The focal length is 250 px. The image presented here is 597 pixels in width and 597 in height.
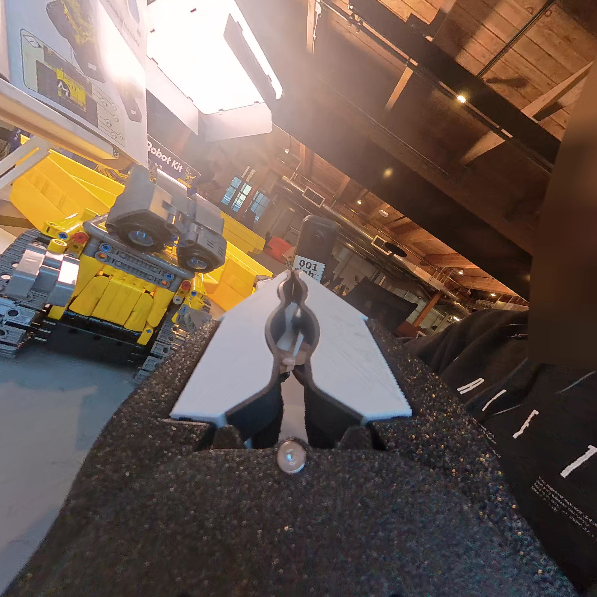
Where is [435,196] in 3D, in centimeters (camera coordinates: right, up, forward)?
(211.5, 157.4, 386.0)

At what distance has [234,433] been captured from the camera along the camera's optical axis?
0.194 feet

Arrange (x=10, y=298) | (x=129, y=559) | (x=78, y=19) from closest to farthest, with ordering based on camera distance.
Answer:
1. (x=129, y=559)
2. (x=10, y=298)
3. (x=78, y=19)

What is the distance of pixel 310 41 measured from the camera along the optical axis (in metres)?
3.035

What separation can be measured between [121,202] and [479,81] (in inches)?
131.65

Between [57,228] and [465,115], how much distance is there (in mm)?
4151

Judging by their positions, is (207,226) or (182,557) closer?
(182,557)

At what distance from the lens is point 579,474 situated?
0.626 ft

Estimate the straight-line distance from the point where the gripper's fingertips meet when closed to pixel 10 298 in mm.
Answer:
201

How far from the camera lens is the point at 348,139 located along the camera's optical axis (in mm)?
3756

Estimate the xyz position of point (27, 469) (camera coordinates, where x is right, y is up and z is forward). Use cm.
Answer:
(-15.0, -9.5, 13.8)

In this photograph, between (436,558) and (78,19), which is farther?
(78,19)

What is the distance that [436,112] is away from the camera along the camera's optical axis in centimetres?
316.2

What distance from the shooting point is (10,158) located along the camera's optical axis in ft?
0.874

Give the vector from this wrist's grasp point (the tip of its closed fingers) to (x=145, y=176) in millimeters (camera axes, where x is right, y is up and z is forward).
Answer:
(-115, 77, 36)

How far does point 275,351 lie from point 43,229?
0.198m

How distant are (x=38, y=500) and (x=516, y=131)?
142.02 inches

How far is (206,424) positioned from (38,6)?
34.3 centimetres

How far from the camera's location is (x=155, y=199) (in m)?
0.172

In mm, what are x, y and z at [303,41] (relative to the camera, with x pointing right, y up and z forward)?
(63, 3340, 3259)

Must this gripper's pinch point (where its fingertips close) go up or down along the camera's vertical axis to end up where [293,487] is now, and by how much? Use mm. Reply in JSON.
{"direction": "down", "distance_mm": 52}

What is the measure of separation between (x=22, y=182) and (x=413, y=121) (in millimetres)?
4309

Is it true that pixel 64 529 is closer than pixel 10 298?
Yes

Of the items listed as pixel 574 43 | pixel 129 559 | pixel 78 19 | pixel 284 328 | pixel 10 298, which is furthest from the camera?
pixel 574 43

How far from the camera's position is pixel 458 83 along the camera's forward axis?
2.320 meters

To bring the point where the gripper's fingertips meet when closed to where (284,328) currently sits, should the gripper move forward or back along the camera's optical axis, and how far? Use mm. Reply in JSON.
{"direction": "back", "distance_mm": 41}

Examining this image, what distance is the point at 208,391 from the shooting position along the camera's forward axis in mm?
69
